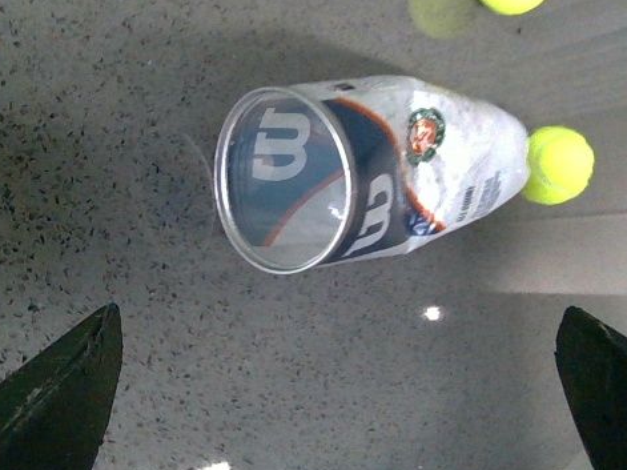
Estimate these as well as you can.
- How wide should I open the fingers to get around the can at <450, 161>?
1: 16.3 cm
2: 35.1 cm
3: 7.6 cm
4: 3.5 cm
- 3
